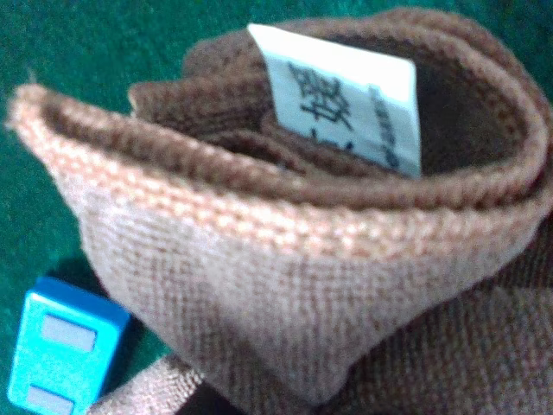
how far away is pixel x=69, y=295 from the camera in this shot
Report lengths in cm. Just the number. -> 29
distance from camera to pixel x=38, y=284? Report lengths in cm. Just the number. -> 29
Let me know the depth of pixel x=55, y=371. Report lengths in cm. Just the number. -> 32
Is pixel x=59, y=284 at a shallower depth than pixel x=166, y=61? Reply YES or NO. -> NO
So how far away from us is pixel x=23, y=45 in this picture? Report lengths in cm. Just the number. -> 24
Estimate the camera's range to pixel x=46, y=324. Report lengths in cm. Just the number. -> 29
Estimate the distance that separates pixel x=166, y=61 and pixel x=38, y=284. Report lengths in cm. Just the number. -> 15
